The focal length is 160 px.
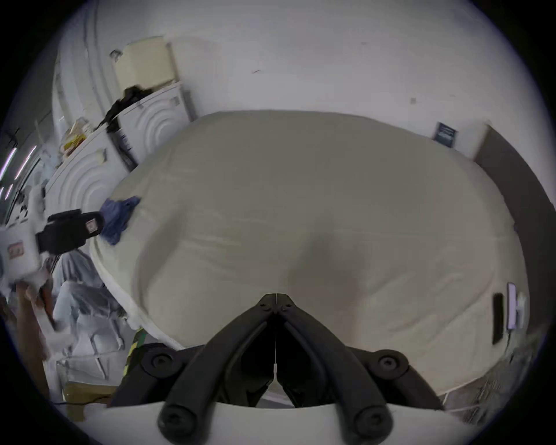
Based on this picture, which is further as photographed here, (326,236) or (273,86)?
(273,86)

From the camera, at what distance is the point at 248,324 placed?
66 millimetres

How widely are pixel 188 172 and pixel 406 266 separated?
66.7cm

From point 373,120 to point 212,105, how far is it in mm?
1161

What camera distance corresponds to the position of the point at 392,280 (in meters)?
0.243

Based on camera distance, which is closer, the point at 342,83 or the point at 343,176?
the point at 343,176

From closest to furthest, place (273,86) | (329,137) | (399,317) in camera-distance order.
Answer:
(399,317) → (329,137) → (273,86)

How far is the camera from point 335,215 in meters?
0.337

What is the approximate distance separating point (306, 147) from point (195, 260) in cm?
47.3

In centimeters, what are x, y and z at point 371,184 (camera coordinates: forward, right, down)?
(38.7, 25.1, -10.4)

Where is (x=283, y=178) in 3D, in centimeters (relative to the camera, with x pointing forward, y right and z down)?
(42.1, 1.4, -11.6)

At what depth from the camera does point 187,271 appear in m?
0.293

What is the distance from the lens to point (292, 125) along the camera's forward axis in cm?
66.6

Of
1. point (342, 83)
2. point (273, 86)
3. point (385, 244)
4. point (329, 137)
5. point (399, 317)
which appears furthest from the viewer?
point (273, 86)

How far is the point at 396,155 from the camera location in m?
0.473

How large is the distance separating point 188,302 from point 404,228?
471 mm

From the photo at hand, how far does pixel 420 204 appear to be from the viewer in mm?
332

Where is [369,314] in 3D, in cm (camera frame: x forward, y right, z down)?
(21.8, 15.1, 15.2)

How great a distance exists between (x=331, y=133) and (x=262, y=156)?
1.058 ft

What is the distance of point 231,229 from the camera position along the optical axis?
34.4 cm

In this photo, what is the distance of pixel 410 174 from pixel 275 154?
0.451m

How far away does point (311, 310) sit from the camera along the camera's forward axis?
237 mm

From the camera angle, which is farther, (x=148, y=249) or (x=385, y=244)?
(x=148, y=249)
